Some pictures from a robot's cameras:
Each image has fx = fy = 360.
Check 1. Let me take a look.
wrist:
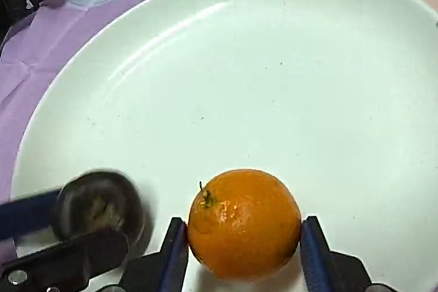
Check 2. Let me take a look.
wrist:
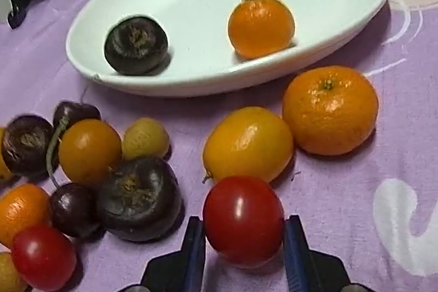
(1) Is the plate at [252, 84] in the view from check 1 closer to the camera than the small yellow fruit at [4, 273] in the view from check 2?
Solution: Nope.
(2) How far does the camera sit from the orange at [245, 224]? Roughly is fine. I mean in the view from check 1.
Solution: Around 0.11 m.
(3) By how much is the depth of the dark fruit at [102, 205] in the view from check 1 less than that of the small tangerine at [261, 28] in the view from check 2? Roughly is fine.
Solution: 0.05 m.
